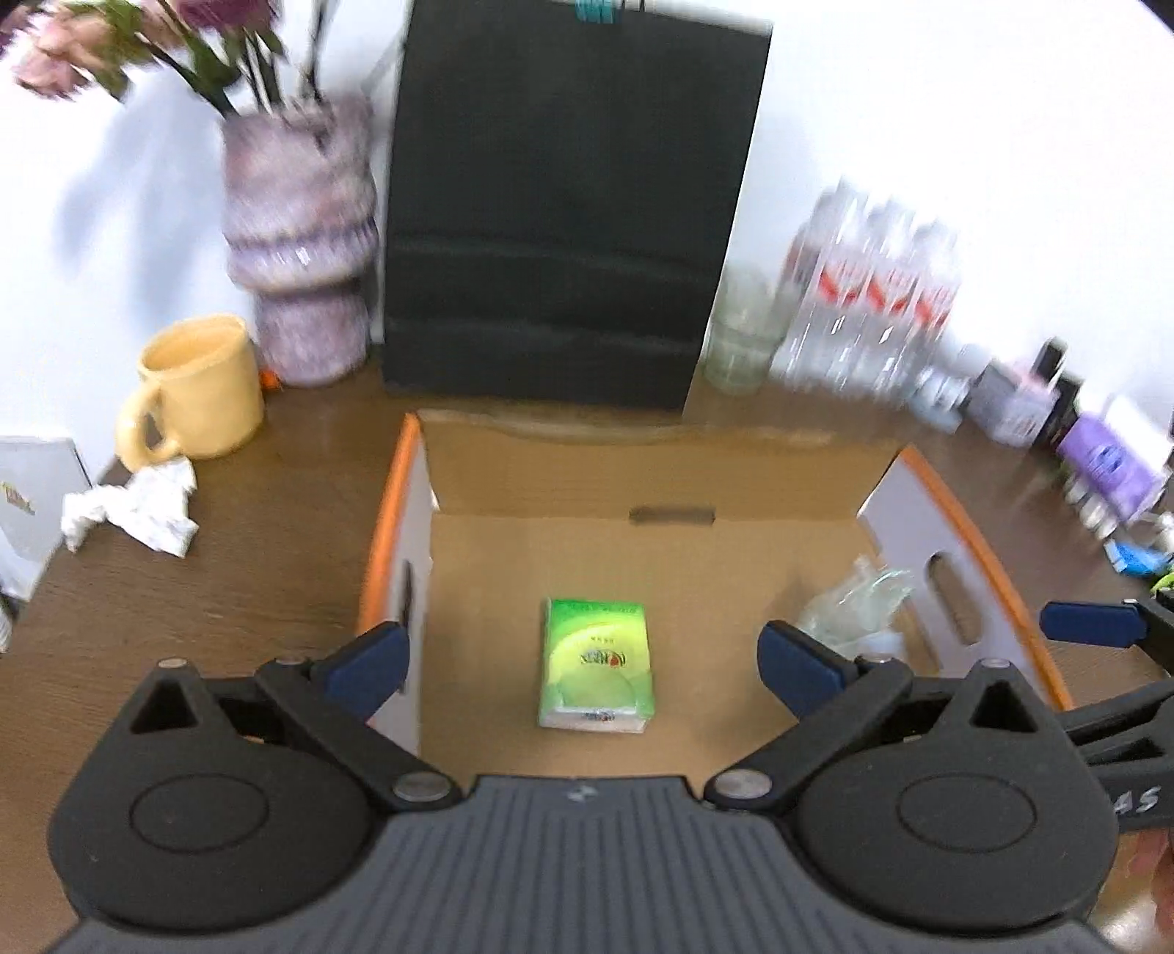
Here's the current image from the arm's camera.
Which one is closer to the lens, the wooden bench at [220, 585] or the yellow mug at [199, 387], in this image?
the wooden bench
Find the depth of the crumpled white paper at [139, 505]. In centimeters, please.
around 27.6cm
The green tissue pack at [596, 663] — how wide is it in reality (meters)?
around 0.052m
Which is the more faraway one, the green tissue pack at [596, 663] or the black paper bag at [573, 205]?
the black paper bag
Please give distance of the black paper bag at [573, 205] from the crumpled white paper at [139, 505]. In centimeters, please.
around 36.7cm
